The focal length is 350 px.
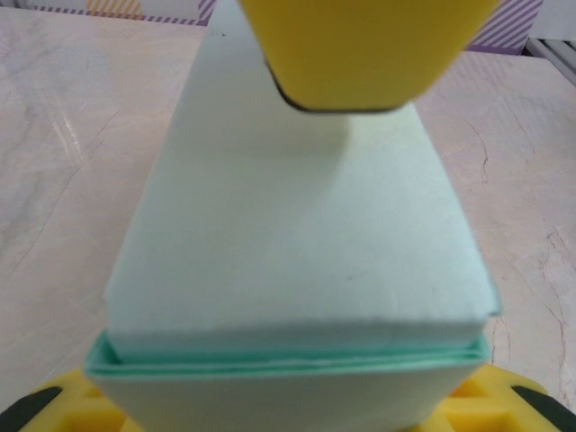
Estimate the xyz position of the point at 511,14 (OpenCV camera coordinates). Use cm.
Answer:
(28.5, -25.2, 43.5)

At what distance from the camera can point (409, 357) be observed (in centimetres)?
3.9

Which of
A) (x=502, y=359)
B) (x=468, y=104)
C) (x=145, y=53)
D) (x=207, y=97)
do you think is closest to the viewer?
(x=207, y=97)

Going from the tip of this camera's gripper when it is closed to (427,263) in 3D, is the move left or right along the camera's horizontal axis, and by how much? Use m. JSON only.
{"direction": "right", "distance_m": 0.017}

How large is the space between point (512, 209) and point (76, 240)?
239 millimetres

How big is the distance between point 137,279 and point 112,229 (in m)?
0.16

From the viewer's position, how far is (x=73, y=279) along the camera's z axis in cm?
15.9

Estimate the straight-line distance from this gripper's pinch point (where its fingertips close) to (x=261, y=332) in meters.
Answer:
0.06

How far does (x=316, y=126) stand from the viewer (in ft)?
0.20

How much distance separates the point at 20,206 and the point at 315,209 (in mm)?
208

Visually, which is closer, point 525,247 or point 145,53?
point 525,247

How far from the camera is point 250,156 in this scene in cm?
5.4

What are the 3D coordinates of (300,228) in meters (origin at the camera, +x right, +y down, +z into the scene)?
(0.002, 0.001, 0.045)

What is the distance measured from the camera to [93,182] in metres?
0.21

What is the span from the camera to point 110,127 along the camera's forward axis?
255 millimetres

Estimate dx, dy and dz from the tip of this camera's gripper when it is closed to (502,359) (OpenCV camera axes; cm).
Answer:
(8.5, 2.1, 4.4)

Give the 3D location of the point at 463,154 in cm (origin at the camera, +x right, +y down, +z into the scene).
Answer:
(12.6, -4.4, 24.4)

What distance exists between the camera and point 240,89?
0.229 ft

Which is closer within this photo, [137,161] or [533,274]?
[533,274]

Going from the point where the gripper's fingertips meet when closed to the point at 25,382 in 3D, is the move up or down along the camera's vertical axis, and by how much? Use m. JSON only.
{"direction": "down", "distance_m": 0.024}

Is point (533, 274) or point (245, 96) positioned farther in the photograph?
point (533, 274)

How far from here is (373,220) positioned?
4.6 centimetres

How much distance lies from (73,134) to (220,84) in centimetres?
22.3

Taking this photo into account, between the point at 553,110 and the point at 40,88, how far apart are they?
43.8cm

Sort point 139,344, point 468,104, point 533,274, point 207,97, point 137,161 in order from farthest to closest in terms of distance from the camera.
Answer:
point 468,104, point 137,161, point 533,274, point 207,97, point 139,344

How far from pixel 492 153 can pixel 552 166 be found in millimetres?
38

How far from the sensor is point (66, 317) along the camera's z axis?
145 mm
